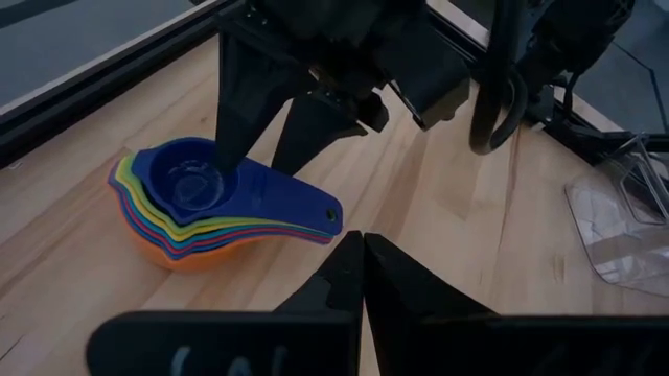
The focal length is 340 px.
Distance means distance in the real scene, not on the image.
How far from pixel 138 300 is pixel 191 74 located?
0.213m

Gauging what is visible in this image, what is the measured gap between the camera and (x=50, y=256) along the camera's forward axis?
214 mm

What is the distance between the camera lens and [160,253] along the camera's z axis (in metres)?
0.195

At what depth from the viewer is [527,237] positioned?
0.399m

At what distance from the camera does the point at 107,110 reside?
0.276m

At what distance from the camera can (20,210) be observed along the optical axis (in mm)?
220

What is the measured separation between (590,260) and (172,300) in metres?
0.474

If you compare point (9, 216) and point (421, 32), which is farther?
point (9, 216)

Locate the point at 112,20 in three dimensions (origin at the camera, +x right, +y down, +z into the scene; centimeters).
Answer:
(-93.5, -71.3, 139.4)

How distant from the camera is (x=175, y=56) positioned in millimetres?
325

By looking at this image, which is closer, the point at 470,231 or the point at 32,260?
the point at 32,260

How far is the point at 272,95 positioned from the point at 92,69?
0.640 feet

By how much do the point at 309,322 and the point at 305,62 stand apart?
15.1cm

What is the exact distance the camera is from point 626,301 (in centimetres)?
41.5

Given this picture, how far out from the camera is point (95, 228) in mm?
232

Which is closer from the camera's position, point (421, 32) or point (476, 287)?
point (421, 32)

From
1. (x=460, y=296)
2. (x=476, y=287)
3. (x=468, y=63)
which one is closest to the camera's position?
(x=460, y=296)

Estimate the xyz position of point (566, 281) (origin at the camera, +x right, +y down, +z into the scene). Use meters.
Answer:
(0.266, 0.105, 0.389)

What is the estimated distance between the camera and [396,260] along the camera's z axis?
0.268 ft

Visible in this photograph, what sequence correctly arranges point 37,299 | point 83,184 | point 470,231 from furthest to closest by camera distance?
point 470,231 → point 83,184 → point 37,299

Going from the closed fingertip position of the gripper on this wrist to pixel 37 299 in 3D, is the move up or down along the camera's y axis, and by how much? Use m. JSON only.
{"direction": "down", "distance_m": 0.046}

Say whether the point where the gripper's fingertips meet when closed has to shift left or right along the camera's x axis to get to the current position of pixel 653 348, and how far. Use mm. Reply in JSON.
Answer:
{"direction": "right", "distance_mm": 24}

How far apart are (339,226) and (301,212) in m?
0.031

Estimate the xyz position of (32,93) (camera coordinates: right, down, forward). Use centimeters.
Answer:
(-22.5, -7.3, 24.8)

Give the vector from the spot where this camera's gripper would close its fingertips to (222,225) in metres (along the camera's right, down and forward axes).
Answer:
(-0.077, 0.001, 0.087)

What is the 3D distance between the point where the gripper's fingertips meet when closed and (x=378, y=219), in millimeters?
222

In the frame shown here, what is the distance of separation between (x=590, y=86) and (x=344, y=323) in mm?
3690
